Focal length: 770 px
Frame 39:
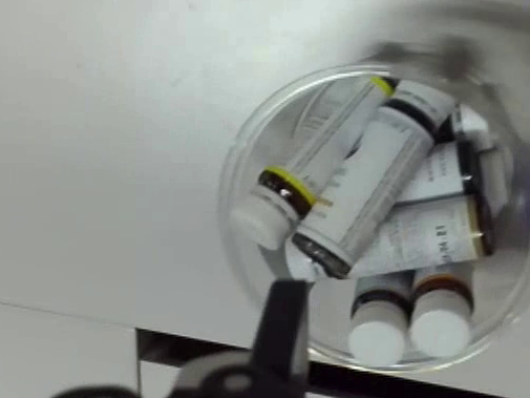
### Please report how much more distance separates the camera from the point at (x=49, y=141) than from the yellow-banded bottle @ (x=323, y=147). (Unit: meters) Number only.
0.099

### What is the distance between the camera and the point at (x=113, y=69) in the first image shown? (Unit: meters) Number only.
0.359

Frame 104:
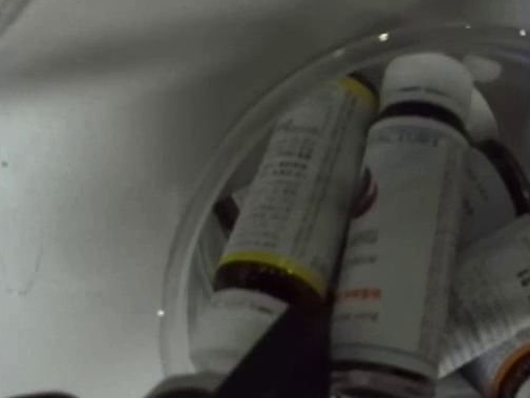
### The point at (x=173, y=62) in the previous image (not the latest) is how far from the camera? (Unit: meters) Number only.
0.349

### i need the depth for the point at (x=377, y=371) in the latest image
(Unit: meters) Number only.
0.149

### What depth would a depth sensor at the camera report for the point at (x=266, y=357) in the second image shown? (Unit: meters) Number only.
0.125

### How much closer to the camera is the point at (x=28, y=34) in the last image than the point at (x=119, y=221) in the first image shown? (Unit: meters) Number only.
0.186

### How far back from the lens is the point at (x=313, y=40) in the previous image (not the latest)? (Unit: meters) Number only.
0.327

